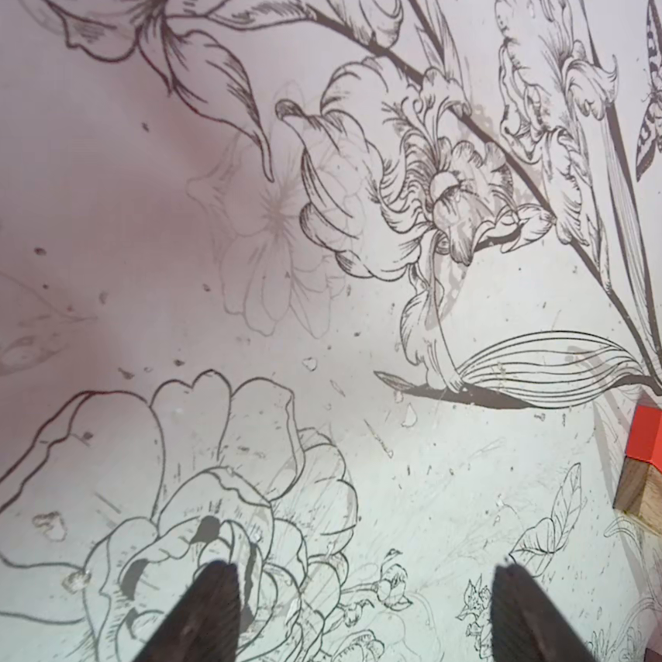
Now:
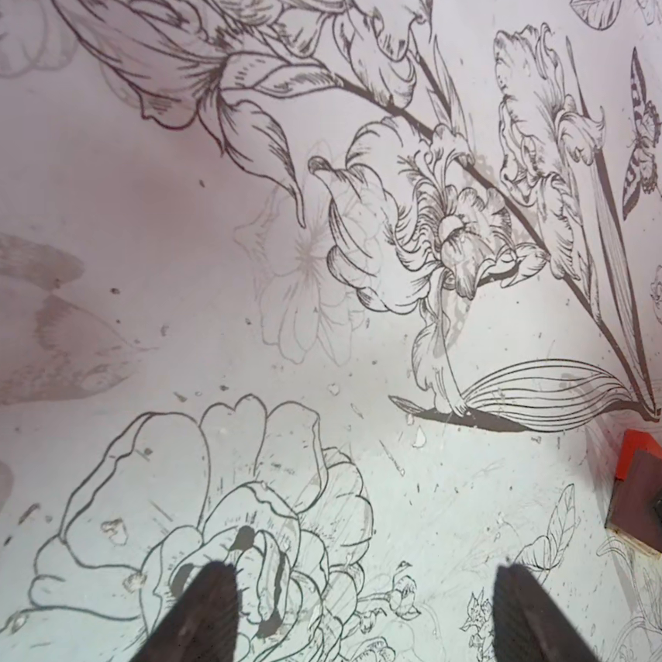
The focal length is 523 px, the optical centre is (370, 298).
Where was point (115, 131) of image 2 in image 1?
[32, 61]
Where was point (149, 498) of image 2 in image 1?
[91, 487]
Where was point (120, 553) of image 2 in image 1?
[58, 550]
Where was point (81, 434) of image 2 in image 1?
[3, 416]
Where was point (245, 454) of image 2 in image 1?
[206, 437]
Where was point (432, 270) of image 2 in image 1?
[423, 233]
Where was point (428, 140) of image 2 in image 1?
[417, 86]
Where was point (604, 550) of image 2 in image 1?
[612, 531]
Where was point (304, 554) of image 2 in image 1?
[278, 545]
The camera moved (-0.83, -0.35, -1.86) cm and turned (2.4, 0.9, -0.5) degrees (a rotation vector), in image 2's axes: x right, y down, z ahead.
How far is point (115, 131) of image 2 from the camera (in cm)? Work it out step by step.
In image 1: (32, 61)
Lens distortion: small, but non-square pixels can throw off triangulation
Depth ~ 12.3 cm
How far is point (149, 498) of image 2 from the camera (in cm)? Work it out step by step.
In image 1: (91, 487)
Lens distortion: small, but non-square pixels can throw off triangulation
Depth ~ 13.1 cm
